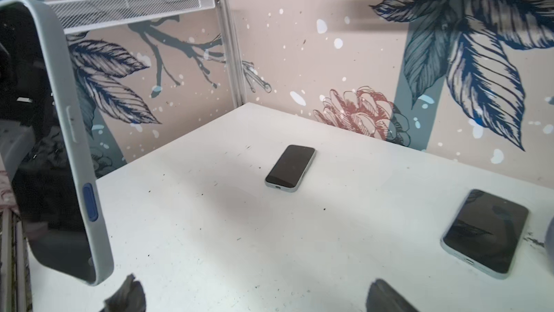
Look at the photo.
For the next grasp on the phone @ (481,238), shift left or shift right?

Right

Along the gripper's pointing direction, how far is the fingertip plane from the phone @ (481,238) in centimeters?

Approximately 18.5 cm

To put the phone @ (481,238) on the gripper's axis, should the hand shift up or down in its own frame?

Down

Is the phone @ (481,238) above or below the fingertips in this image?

Above

